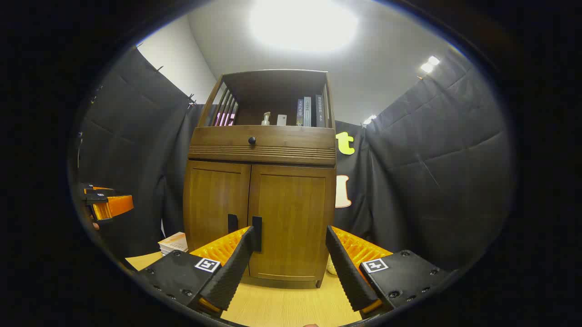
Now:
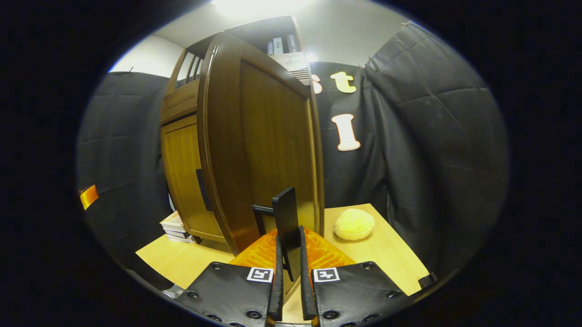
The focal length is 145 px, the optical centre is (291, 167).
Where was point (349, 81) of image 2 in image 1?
[349, 143]
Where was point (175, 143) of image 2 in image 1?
[203, 182]
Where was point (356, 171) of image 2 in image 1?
[344, 224]
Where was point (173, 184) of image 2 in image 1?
[190, 216]
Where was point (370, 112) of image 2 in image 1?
[363, 174]
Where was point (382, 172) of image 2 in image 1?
[367, 225]
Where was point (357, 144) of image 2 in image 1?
[349, 202]
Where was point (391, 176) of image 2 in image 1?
[375, 229]
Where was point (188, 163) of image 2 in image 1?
[215, 204]
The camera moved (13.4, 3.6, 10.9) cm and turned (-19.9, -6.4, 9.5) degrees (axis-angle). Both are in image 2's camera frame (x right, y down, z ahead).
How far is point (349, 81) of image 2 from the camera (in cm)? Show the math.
Same point in image 1: (349, 143)
Lens distortion: too large to triangulate
Depth by eye: about 101.2 cm
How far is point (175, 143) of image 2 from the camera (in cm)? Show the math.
Same point in image 1: (203, 182)
Lens distortion: too large to triangulate
Depth by eye: about 37.1 cm
